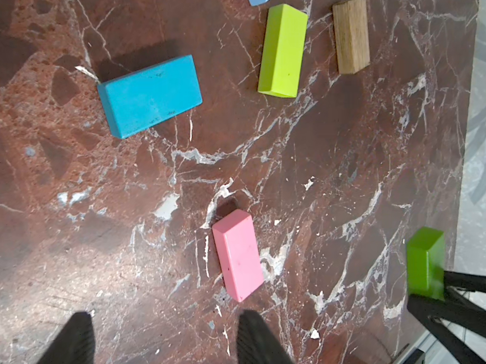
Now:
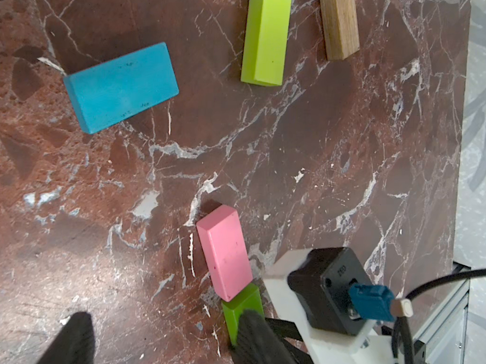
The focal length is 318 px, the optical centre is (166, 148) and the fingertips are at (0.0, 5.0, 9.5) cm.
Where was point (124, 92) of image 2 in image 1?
[153, 100]
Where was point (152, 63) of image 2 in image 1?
[179, 73]
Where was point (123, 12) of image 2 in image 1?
[153, 25]
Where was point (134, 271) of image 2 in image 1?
[153, 270]
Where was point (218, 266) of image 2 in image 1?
[232, 268]
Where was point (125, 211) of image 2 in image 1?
[148, 212]
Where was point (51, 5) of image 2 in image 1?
[89, 18]
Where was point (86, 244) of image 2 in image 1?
[111, 242]
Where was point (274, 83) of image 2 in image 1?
[289, 94]
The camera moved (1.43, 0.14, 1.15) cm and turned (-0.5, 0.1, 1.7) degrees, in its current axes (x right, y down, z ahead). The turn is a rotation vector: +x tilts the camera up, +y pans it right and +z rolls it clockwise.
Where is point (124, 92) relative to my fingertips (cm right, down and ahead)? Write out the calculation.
Match in image 1: (153, 100)
Lens distortion: small
With the camera's turn undone = (153, 100) rotated by (0.5, -0.1, -1.7) degrees = (151, 98)
Shift in x = 151 - 124 = 27 px
Pixels from centre = 151 - 166 = -15 px
Depth = (focal length * move right - pixels from centre * move ahead) / shift = (318 * 1.43 - (-15) * 1.15) / 27 = (454.74 - (-17.25)) / 27 = 471.99 / 27 = 17.5 cm
Right of the camera ≈ -2.3 cm
Down from the camera ≈ -2.9 cm
From the fingertips = (right, down, depth) - fingertips = (-2.3, -2.9, 17.5) - (0.0, 5.0, 9.5) = (-2.3, -7.9, 8.0) cm
Between the fingers? no
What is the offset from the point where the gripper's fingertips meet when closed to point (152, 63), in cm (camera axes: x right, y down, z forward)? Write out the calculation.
Match in image 1: (179, 73)
Lens distortion: small
With the camera's turn undone = (179, 73) rotated by (0.5, -0.1, -1.7) degrees = (176, 70)
Shift in x = 176 - 152 = 24 px
Pixels from centre = 176 - 166 = 10 px
Depth = (focal length * move right - pixels from centre * move ahead) / shift = (318 * 1.43 - 10 * 1.15) / 24 = (454.74 - 11.5) / 24 = 443.24 / 24 = 18.5 cm
Right of the camera ≈ -0.8 cm
Down from the camera ≈ -4.6 cm
From the fingertips = (right, down, depth) - fingertips = (-0.8, -4.6, 18.5) - (0.0, 5.0, 9.5) = (-0.8, -9.6, 9.0) cm
Between the fingers? no
